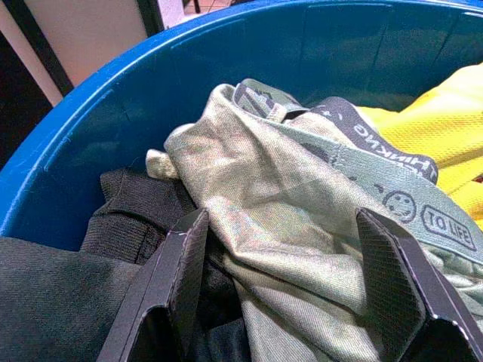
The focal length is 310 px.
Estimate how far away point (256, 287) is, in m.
0.108
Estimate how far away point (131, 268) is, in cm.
10.3
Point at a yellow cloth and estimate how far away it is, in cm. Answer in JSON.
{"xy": [440, 127], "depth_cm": 17.1}
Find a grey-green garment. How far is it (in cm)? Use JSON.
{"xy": [281, 205], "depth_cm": 12.4}
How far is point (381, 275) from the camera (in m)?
0.089
